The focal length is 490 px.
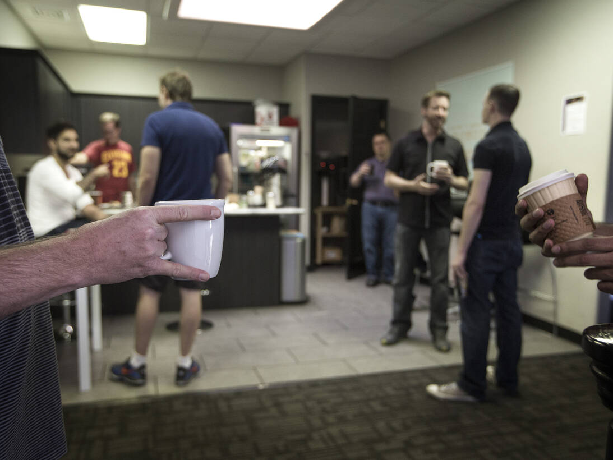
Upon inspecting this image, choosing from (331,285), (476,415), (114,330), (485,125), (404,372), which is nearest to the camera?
(476,415)

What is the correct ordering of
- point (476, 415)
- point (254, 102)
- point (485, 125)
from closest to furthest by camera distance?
point (476, 415), point (485, 125), point (254, 102)

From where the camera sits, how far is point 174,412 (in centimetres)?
248

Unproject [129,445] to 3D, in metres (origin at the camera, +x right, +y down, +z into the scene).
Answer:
(-0.77, 0.94, 2.15)

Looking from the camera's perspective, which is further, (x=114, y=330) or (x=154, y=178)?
(x=114, y=330)

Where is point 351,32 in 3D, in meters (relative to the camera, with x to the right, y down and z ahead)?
(0.50, -2.20, 5.45)

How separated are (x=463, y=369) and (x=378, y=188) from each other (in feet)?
10.7

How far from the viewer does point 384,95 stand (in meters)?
6.83

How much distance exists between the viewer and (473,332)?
2.52 metres

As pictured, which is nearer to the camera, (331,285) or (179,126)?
(179,126)

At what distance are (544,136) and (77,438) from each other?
12.5 ft

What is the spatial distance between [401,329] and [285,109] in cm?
434

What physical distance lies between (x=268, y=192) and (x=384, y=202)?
5.31 feet

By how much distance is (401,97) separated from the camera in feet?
21.1

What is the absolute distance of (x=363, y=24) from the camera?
16.9ft

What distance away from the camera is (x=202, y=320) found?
4037mm

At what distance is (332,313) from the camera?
438 centimetres

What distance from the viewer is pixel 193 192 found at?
267 cm

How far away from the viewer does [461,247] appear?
8.22 feet

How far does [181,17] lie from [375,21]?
6.47 feet

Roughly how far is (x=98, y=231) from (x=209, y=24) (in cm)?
521

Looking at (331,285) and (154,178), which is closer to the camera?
(154,178)

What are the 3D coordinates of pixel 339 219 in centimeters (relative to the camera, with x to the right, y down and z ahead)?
(46, -15, 683)
